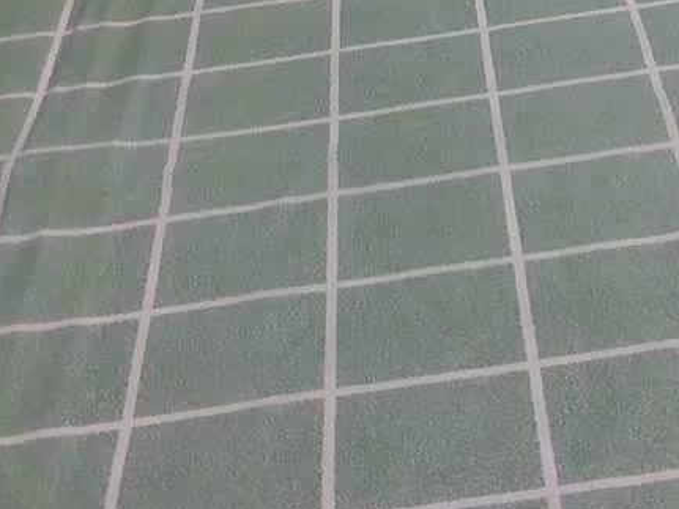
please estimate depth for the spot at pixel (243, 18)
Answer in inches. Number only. 20.1
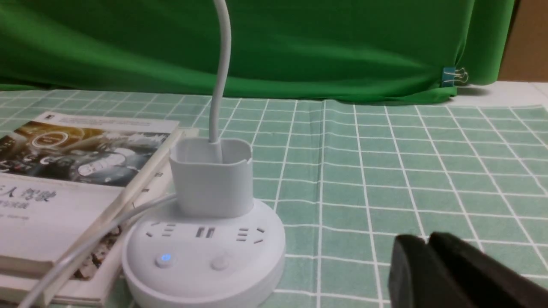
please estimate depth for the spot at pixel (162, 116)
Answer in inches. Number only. 23.4
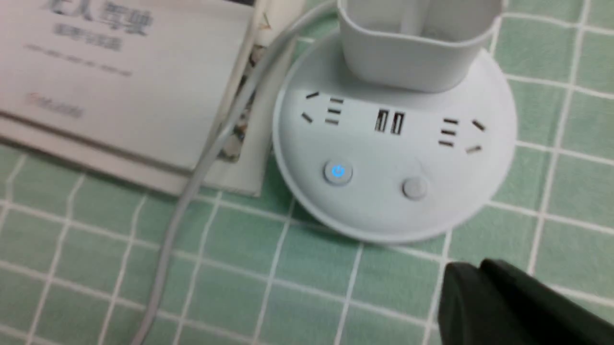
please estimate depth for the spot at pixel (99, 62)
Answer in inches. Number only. 10.1
